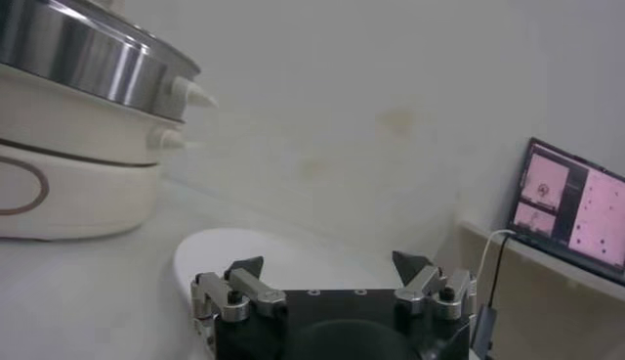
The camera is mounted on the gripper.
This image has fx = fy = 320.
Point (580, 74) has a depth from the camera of 31.9 inches.
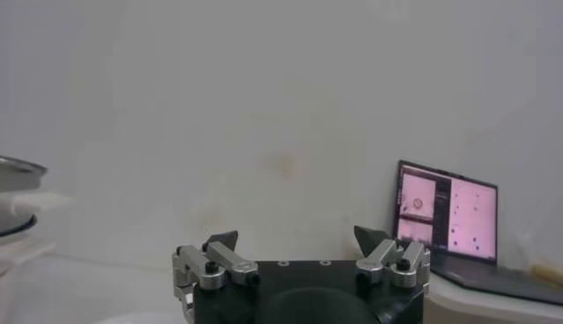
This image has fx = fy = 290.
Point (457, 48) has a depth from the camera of 35.8 inches.
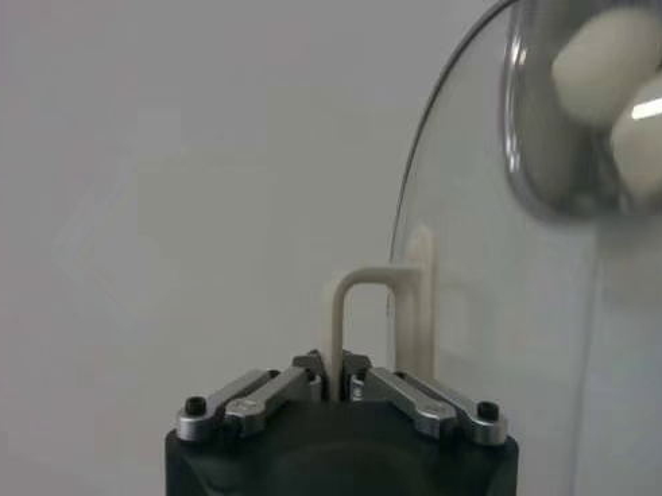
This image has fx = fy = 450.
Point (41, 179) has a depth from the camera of 21.8 inches.
